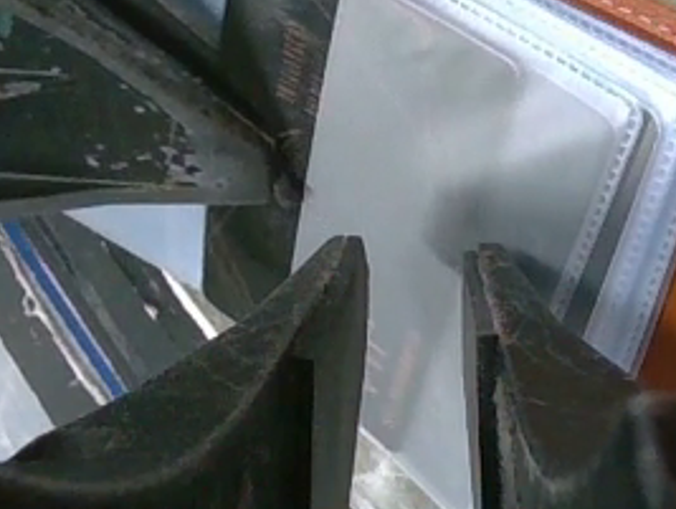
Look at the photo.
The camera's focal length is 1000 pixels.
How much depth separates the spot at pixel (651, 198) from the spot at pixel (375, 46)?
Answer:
0.025 m.
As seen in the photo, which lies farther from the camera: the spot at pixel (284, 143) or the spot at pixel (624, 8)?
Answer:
The spot at pixel (284, 143).
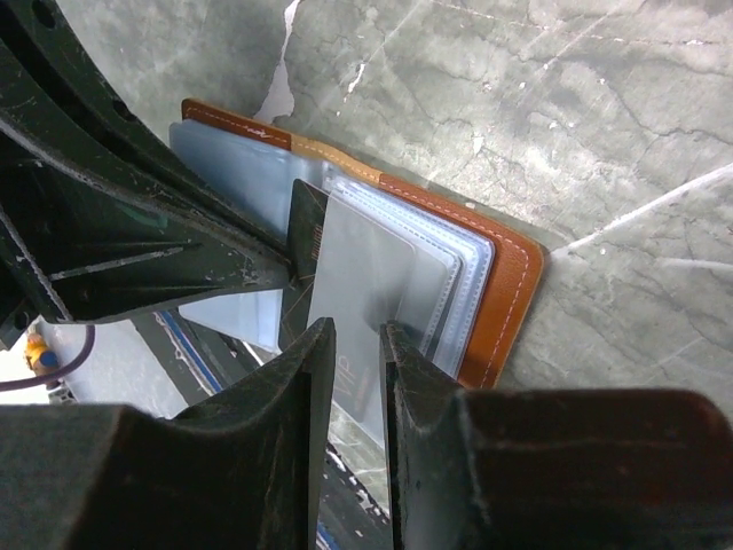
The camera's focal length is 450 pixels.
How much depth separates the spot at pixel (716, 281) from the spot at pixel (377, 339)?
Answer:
0.062 m.
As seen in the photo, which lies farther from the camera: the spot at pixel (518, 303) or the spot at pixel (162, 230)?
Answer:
The spot at pixel (162, 230).
